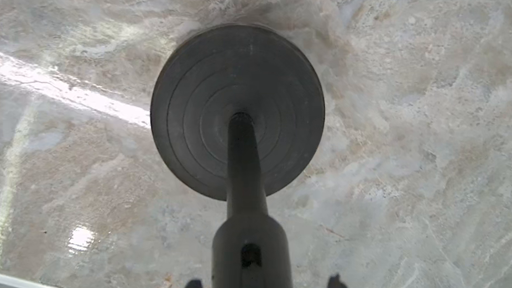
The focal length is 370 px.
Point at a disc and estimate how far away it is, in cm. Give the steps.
Position in the image: (237, 68)
Endpoints: (151, 122), (323, 99)
Size in pixels = sqrt((323 - 151)^2 + (122 - 99)^2) = 174 px
Physical size ≈ 10.8 cm
Distance = focal length * physical size / size in pixels = 370 * 10.8 / 174 = 23.0 cm
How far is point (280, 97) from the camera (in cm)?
23.6
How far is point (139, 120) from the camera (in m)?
0.278
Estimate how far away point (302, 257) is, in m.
0.333
